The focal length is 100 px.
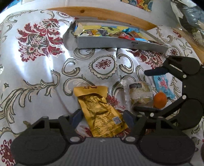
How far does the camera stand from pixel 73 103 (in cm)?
15.3

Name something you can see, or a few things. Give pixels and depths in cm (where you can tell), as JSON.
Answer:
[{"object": "clear-wrapped pastry", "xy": [141, 97]}, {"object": "gold foil packet", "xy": [100, 110], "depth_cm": 15.2}, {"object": "cloth", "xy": [38, 70], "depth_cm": 15.1}, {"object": "light blue packet", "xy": [164, 85], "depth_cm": 22.1}, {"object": "shallow grey box", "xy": [114, 44], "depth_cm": 24.9}]

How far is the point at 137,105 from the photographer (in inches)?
6.86

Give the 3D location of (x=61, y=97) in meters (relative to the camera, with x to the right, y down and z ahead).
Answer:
(-0.069, 0.016, 0.148)

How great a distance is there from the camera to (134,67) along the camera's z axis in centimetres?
21.8

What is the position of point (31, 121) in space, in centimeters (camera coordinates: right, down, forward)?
(-9.0, 4.2, 8.9)

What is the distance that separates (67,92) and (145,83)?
0.533 feet

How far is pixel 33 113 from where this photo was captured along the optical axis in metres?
0.10

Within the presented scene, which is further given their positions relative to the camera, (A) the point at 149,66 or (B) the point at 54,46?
(A) the point at 149,66

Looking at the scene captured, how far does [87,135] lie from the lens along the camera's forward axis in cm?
12.4

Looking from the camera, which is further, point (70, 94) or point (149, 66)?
point (149, 66)

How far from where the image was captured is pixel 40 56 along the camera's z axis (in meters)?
0.17

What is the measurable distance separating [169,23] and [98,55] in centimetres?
75.9

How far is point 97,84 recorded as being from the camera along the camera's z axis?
0.18m

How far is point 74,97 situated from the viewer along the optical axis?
0.529 feet

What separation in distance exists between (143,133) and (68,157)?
0.06 metres

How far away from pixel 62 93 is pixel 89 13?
43.0cm

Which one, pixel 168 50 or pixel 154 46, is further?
pixel 168 50
